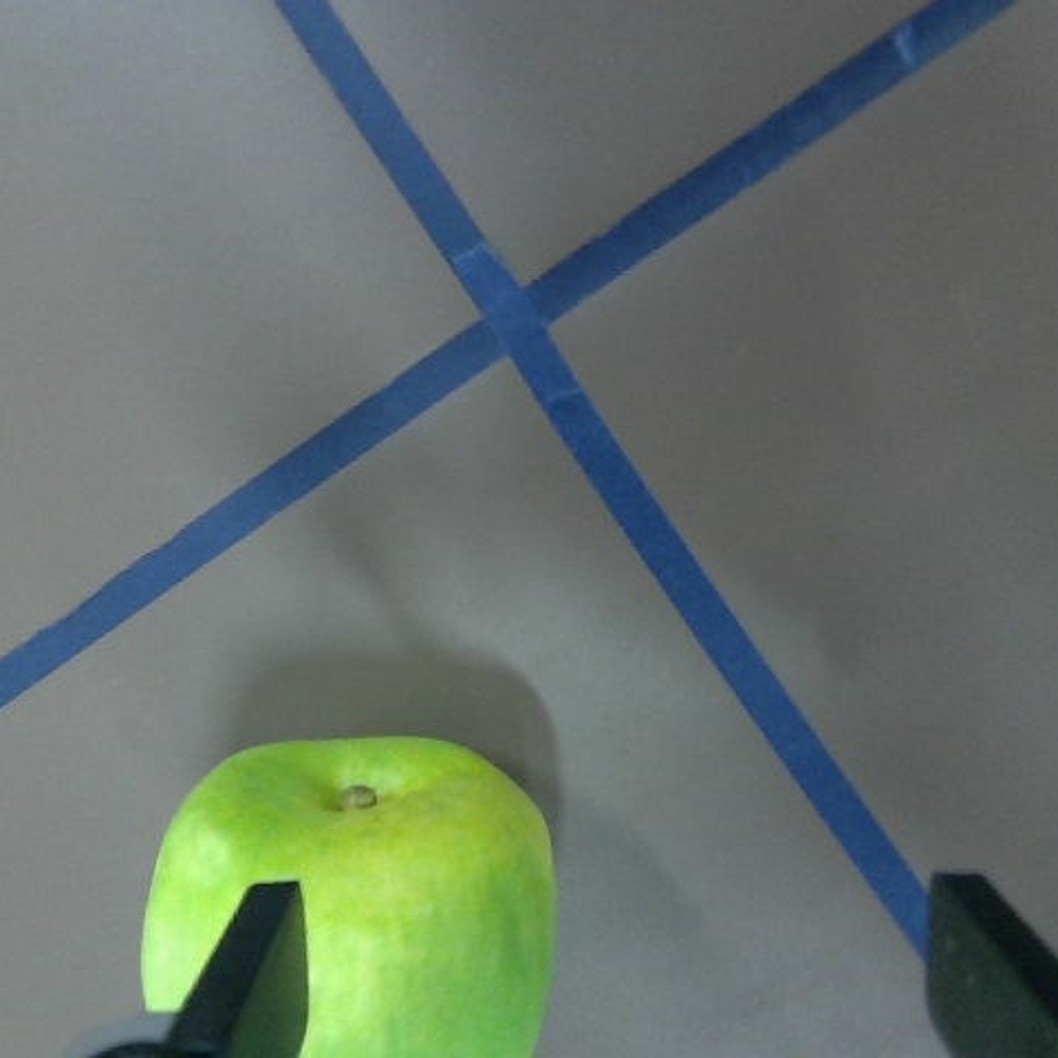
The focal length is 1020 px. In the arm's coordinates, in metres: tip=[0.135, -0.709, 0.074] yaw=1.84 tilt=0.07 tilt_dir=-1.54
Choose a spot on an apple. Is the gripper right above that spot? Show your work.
Apple: pixel (415, 847)
Where the gripper would land: (610, 750)
Gap right in the picture ~ -0.034 m
Gap up in the picture ~ 0.000 m
Picture right, in the arm's axes = (cos(yaw), sin(yaw)) = (cos(1.84), sin(1.84)) = (-0.266, 0.964)
Picture up, in the arm's axes = (-sin(yaw), cos(yaw)) = (-0.964, -0.266)
Move = gap right * picture right + gap up * picture up = -0.034 * (-0.266, 0.964) + 0.000 * (-0.964, -0.266) = (0.009, -0.033) m
Goal = tip + move = (0.135, -0.709) + (0.009, -0.033) = (0.144, -0.742) m
Length of the move = sqrt(0.009**2 + (-0.033)**2) = 0.034 m
Lined up (within 0.02 m)? 0.034 >= 0.02, so no
